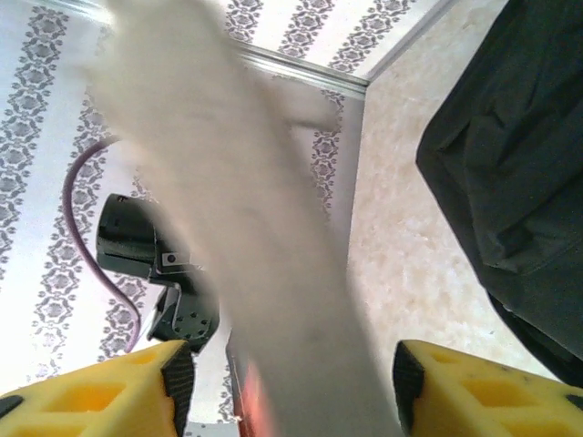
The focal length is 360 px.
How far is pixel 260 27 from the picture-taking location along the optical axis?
80.6 centimetres

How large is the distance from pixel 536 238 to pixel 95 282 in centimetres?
78.5

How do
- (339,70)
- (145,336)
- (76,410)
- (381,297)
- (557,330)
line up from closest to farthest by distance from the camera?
(76,410), (557,330), (145,336), (381,297), (339,70)

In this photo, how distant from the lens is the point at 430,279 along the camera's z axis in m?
0.549

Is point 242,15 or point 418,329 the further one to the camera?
point 242,15

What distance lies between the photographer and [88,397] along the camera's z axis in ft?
0.234

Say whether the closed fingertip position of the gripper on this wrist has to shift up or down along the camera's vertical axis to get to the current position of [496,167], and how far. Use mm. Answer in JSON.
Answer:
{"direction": "up", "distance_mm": 83}

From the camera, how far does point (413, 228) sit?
0.617 m

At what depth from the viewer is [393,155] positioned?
0.722 meters

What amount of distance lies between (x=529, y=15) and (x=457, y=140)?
0.397ft

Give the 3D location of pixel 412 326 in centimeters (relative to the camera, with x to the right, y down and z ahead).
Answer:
(19.4, 16.7, 57.4)

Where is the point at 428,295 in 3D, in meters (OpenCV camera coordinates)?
(0.210, 0.112, 0.548)

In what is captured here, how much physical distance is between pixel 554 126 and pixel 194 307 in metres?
0.336

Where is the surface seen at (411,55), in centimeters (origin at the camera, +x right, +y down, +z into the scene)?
(24.3, -34.0, 72.2)

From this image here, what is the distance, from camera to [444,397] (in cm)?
6.4

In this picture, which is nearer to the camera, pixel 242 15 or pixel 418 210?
pixel 418 210

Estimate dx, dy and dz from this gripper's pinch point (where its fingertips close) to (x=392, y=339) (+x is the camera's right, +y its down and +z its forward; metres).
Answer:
(0.174, 0.168, 0.528)

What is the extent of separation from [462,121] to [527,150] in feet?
0.326

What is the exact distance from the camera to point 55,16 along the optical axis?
779mm

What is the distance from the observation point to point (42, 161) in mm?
747

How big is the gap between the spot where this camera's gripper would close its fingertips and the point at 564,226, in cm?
23.9

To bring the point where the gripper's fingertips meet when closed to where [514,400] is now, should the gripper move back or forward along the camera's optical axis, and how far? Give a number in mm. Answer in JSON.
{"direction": "back", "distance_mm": 26}

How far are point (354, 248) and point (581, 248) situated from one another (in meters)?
0.598

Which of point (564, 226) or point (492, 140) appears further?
point (492, 140)

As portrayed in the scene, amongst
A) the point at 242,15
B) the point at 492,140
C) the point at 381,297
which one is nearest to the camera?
the point at 492,140

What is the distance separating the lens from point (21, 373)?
70.4cm

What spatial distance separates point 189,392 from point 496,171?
31.0cm
